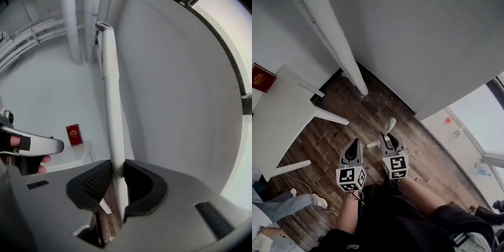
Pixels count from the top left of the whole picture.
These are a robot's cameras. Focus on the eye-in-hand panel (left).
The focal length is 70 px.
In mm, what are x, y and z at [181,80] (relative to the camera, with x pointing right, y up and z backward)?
(248, 199, -256)

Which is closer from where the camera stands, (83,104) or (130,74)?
(130,74)

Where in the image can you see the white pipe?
(68, 34)

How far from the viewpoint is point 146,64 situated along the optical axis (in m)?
0.404

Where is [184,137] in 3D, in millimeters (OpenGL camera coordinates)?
(297, -59, -333)

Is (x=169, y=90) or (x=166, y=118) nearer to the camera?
(x=169, y=90)

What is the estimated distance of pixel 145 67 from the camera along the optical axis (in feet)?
1.366

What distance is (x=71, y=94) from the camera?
84.6cm

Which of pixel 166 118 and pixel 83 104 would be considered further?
pixel 83 104

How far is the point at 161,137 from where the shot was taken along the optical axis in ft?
1.632

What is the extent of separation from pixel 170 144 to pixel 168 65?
0.447m

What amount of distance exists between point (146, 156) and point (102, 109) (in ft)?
2.675

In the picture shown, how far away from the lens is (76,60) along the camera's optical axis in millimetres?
769

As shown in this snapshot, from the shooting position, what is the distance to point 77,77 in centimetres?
85.9

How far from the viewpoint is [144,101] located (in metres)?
0.577

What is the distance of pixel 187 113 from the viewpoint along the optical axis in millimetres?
288

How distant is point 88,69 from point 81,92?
0.412 metres

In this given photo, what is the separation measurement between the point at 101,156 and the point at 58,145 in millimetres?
1037
